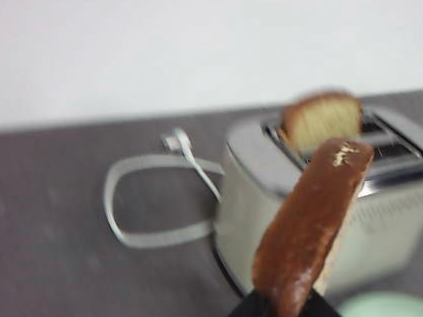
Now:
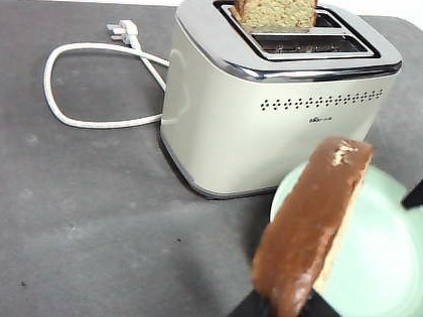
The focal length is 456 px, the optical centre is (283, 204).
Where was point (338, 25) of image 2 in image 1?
[385, 131]
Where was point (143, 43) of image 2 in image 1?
[198, 154]
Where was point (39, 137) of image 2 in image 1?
[99, 255]
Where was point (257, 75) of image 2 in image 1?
hidden
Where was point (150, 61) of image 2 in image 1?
[205, 172]
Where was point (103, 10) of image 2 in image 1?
[159, 126]
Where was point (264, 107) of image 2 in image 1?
hidden
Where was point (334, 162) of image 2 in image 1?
moved
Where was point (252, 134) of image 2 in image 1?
hidden
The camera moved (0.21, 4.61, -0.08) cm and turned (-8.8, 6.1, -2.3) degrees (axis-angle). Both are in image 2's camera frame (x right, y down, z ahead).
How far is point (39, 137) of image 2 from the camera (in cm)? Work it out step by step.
Match in image 1: (99, 255)
Lens distortion: small
With the camera's turn undone = (99, 255) rotated by (8.8, -6.1, 2.3) degrees = (40, 177)
Disparity in y = 177 - 137 = 40 px
Pixels from centre = 177 - 204 = -27 px
Depth = (focal length × move down - pixels from centre × move ahead) / disparity = (456 × 4.61 - (-27) × (-0.08)) / 40 = (2102.16 - 2.16) / 40 = 2100 / 40 = 52.5 cm
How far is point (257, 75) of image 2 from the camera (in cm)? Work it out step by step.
Match in image 1: hidden, so can't triangulate
Estimated depth ≈ 41.2 cm
